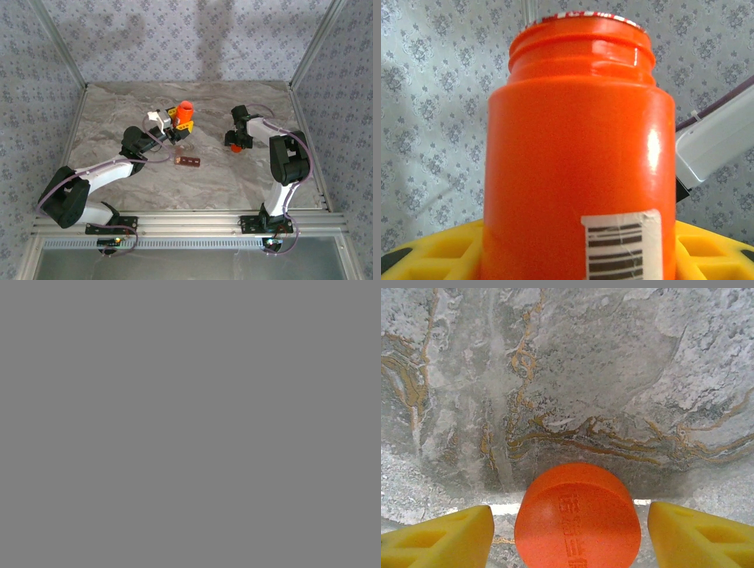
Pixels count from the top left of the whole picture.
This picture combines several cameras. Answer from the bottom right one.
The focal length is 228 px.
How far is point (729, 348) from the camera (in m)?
0.086
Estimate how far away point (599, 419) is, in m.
0.096
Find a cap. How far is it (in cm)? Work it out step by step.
Location: (578, 509)
Endpoints: (517, 515), (636, 515)
Apparent span = 636 - 517 = 119 px
True span: about 4.5 cm
Distance = focal length * true span / apparent span = 228 * 4.5 / 119 = 8.6 cm
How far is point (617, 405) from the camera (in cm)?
9.4
